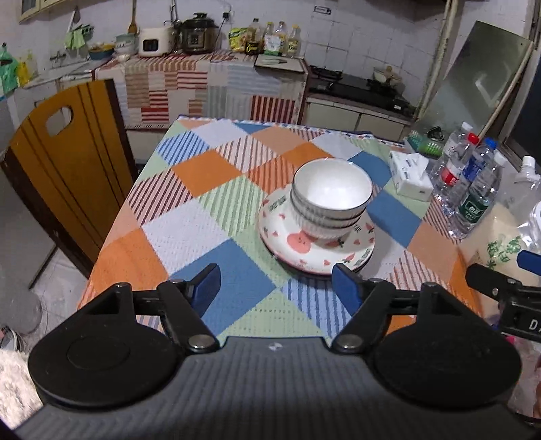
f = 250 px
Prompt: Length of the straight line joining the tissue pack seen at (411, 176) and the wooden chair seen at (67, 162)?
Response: ~83.2 centimetres

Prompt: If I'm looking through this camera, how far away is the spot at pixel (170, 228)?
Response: ~41.6 centimetres

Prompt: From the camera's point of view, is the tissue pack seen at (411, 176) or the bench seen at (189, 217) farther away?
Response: the tissue pack

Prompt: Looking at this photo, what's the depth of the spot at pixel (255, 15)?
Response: ~130.5 centimetres

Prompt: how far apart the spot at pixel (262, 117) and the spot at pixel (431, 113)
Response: ~95.4 centimetres

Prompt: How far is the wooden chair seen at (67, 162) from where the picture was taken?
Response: ~44.8 centimetres

